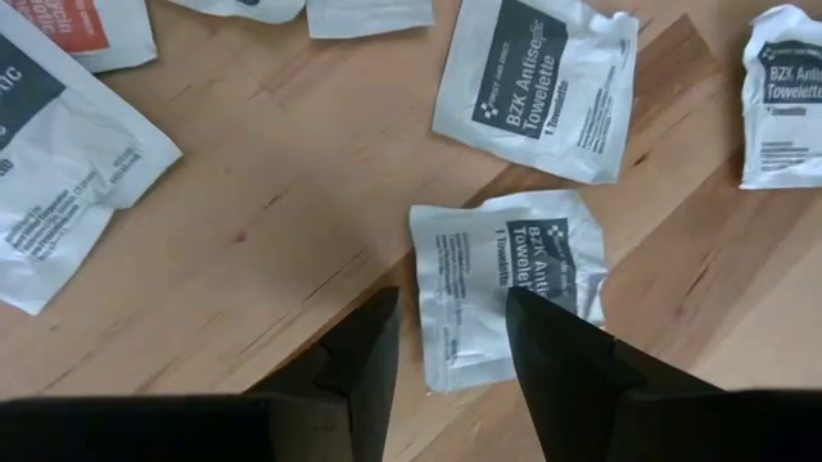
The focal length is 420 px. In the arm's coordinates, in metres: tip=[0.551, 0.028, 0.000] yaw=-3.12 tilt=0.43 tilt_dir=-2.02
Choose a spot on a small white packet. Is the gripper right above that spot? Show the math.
Small white packet: at (507, 276)
Going straight down, the gripper lands at: (453, 299)
Error right in the picture ≈ 0.015 m
Error up in the picture ≈ 0.007 m
Picture right, in the arm's axes = (cos(yaw), sin(yaw)) = (cos(-3.12), sin(-3.12)) = (-1.000, -0.022)
Picture up, in the arm's axes = (-sin(yaw), cos(yaw)) = (0.022, -1.000)
Move = error right * picture right + error up * picture up = 0.015 * (-1.000, -0.022) + 0.007 * (0.022, -1.000) = (-0.015, -0.007) m
Goal = tip + move = (0.551, 0.028) + (-0.015, -0.007) = (0.536, 0.021) m
Length of the move = sqrt((-0.015)^2 + (-0.007)^2) = 0.017 m
Lined up (within 0.02 m)? 0.017 < 0.02, so yes
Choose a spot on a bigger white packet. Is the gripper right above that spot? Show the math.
Bigger white packet: at (58, 180)
Going straight down, the gripper lands at: (453, 299)
Error right in the picture ≈ -0.094 m
Error up in the picture ≈ 0.029 m
Picture right, in the arm's axes = (cos(yaw), sin(yaw)) = (cos(-3.12), sin(-3.12)) = (-1.000, -0.022)
Picture up, in the arm's axes = (-sin(yaw), cos(yaw)) = (0.022, -1.000)
Move = error right * picture right + error up * picture up = -0.094 * (-1.000, -0.022) + 0.029 * (0.022, -1.000) = (0.095, -0.027) m
Goal = tip + move = (0.551, 0.028) + (0.095, -0.027) = (0.646, 0.001) m
Length of the move = sqrt(0.095^2 + (-0.027)^2) = 0.099 m
Lined up (within 0.02 m)? 0.099 >= 0.02, so no
